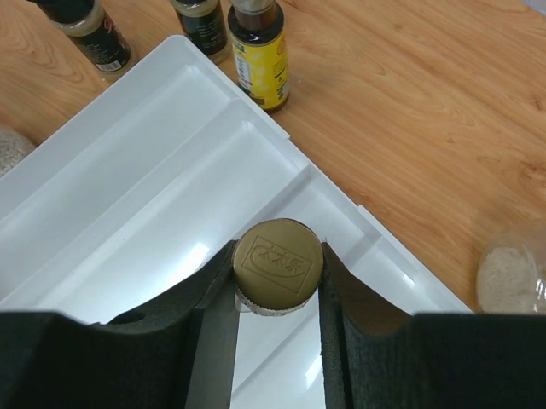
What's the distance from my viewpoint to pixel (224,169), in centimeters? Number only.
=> 32
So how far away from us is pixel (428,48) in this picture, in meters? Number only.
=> 0.34
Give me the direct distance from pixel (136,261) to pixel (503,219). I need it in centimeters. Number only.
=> 32
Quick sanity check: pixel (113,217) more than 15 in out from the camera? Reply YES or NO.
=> NO.
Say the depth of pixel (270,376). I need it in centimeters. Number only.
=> 29
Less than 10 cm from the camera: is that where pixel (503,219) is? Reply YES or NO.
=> NO.
